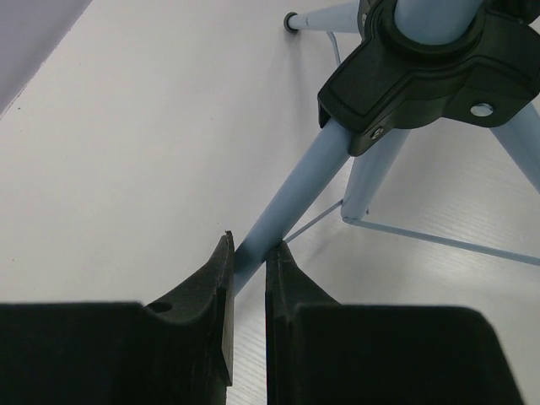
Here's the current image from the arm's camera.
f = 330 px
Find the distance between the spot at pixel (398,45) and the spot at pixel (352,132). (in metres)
It comes to 0.025 m.
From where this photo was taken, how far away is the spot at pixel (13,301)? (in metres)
Its depth is about 0.327 m.
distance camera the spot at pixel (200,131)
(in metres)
0.357 m.
